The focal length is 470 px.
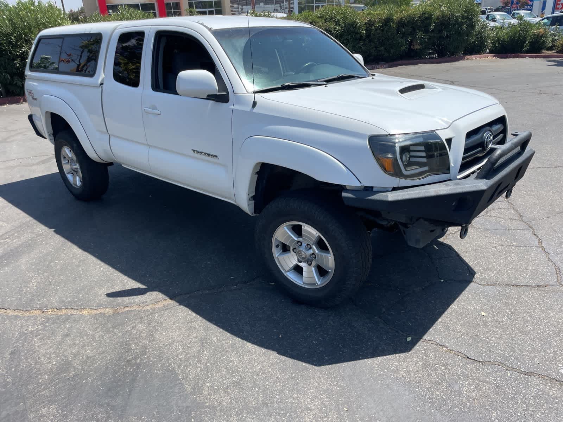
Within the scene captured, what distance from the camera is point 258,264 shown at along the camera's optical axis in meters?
4.21

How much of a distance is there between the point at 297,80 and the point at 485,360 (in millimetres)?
2474

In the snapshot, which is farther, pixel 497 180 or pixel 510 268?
pixel 510 268

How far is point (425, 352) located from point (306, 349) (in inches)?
30.2

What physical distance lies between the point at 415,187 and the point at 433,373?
1131 mm

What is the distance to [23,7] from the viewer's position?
13.2 metres

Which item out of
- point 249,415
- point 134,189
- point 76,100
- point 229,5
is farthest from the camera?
point 229,5

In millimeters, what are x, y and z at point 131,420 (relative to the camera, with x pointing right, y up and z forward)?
(-824, -1151, 2588)

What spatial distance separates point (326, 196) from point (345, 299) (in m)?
0.74

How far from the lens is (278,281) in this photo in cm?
364

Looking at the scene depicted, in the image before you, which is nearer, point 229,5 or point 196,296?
point 196,296

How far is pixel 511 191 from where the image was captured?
12.0 ft

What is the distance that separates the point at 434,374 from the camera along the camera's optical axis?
283 cm

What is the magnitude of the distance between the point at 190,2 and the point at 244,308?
43.5 metres

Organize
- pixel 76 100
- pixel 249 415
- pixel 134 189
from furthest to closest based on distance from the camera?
pixel 134 189 → pixel 76 100 → pixel 249 415

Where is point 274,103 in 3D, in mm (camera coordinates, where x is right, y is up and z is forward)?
(-49, 763, 3342)

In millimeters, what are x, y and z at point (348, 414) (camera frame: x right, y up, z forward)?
(367, -1115, 2576)

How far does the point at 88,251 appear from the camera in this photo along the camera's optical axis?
14.9 feet

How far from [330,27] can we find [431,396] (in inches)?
624

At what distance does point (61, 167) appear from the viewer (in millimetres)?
5824

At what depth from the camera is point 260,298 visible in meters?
3.68

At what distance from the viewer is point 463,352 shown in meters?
3.01

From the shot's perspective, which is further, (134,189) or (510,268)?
(134,189)
